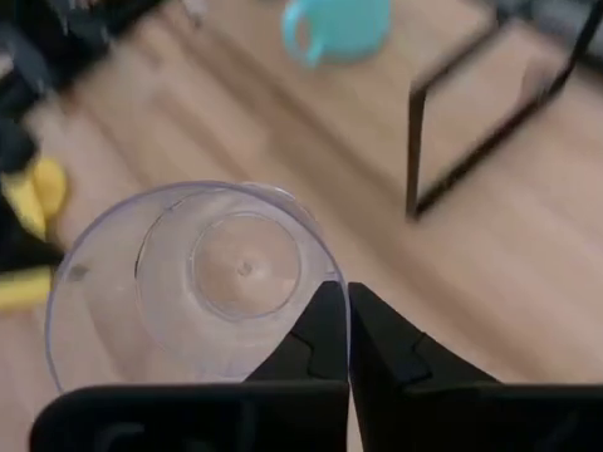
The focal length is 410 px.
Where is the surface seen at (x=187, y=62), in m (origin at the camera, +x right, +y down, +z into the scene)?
(-0.146, -0.211, 0.528)

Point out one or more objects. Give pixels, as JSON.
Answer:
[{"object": "clear cup", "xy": [192, 289]}]

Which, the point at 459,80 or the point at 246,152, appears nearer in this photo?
the point at 459,80

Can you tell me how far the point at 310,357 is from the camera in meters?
0.07

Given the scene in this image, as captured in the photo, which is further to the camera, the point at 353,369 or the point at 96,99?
the point at 96,99

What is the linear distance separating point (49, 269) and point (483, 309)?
13.87 inches

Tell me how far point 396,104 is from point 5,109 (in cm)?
52.3

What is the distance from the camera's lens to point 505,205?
36.2 cm

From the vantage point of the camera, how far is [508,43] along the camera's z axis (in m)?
0.38

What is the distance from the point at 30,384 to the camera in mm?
404

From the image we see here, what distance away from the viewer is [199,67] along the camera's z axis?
52.0cm

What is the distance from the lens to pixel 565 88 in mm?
391

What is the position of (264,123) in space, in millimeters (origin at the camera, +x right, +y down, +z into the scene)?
(-41, -115, 461)

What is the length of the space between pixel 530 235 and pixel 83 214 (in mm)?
467

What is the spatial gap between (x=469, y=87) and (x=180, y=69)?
1.163 ft

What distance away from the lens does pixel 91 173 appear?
493mm

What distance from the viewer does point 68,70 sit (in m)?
0.56

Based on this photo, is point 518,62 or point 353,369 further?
point 518,62
